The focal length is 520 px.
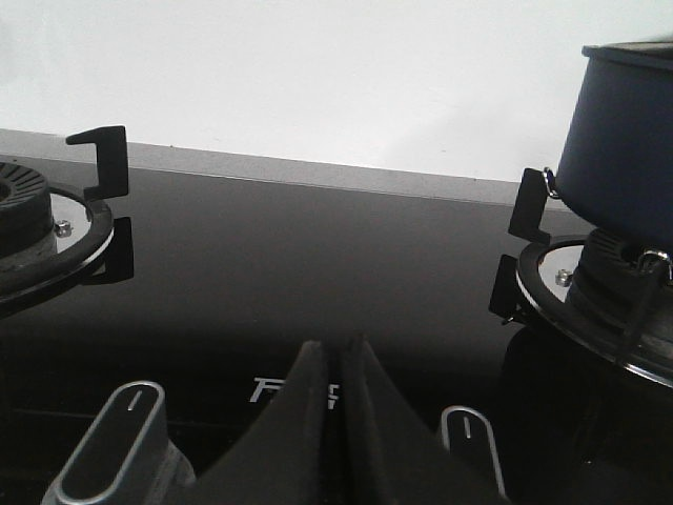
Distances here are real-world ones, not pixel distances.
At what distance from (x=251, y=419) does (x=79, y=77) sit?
18.08 inches

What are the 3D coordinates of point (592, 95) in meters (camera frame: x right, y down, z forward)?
(0.135, -0.072, 0.276)

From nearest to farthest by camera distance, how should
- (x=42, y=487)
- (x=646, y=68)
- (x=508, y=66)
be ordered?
(x=42, y=487) < (x=646, y=68) < (x=508, y=66)

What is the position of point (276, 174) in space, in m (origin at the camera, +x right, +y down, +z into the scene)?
(-0.061, -0.057, 0.514)

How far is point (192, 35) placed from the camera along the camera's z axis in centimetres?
51.4

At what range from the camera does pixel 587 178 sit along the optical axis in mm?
280

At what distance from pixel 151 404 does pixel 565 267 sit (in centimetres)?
28.6

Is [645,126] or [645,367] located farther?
[645,367]

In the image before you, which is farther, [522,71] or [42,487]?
[522,71]

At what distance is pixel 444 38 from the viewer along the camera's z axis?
0.510 meters

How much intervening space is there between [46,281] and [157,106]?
0.995ft

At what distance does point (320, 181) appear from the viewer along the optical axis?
1.664ft

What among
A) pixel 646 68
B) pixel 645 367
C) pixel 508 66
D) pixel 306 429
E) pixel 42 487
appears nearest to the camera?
pixel 306 429

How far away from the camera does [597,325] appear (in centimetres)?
29.1

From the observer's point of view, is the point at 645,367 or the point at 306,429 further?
the point at 645,367

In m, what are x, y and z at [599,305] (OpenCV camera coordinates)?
(0.150, 0.042, 0.298)

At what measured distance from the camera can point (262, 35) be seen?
512mm

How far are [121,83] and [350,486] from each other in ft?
1.786

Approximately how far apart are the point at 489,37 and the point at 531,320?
318 millimetres

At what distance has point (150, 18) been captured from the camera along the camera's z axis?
1.669 ft

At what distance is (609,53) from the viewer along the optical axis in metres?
0.257

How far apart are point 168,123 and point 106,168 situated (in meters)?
0.198

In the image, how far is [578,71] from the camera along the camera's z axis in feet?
1.697
